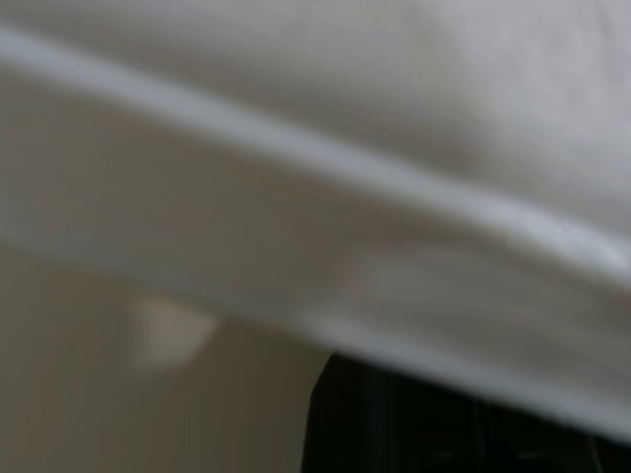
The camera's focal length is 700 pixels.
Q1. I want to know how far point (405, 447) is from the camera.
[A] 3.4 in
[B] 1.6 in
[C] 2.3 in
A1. [C]

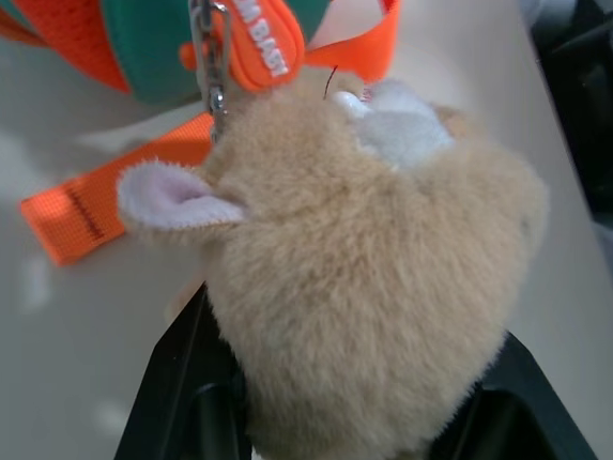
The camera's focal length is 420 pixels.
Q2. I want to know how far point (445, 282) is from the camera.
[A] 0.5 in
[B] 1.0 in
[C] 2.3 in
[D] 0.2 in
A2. [C]

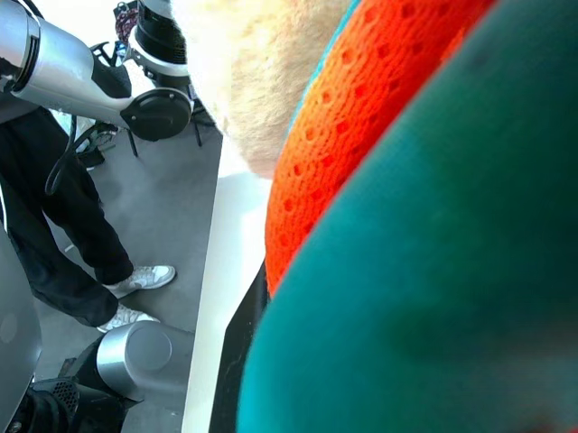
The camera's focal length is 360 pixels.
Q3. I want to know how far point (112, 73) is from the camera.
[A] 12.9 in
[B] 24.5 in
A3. [A]

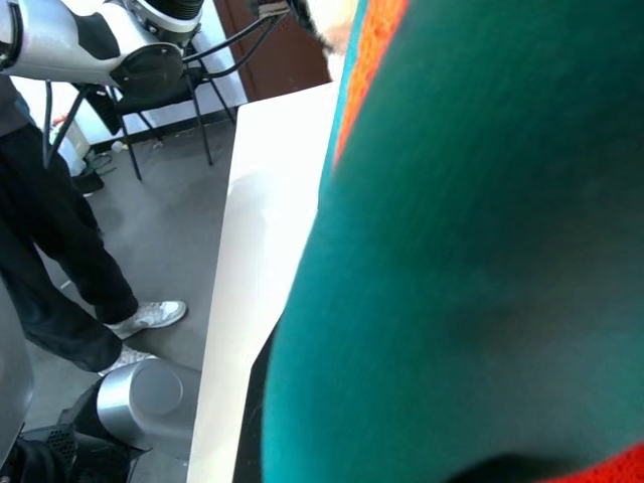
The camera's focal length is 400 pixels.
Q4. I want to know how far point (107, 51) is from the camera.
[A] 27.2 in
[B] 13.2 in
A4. [B]

